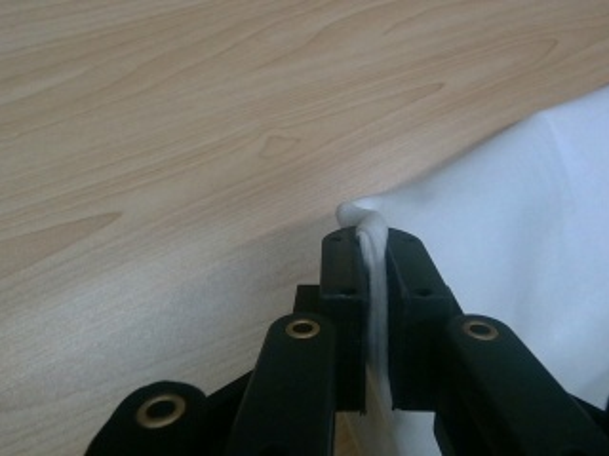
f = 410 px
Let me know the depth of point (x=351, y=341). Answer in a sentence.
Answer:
Along the camera's viewing axis, point (x=351, y=341) is 77 millimeters out.
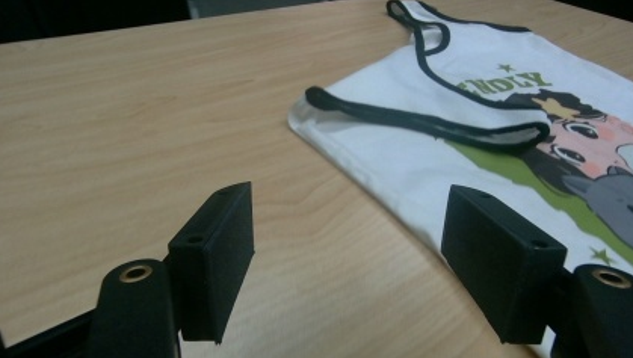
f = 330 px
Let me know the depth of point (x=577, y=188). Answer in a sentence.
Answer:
Along the camera's viewing axis, point (x=577, y=188) is 211 millimeters out.
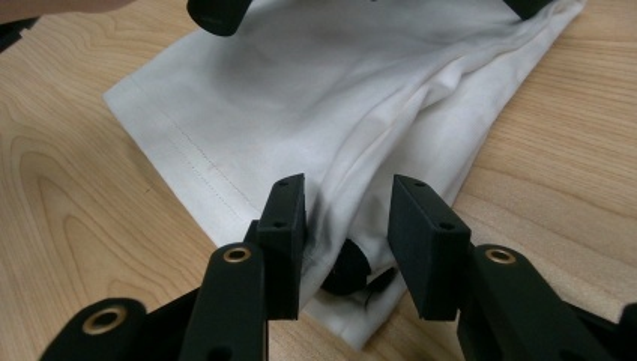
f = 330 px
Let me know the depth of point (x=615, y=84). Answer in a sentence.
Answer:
Along the camera's viewing axis, point (x=615, y=84) is 127 millimeters out.
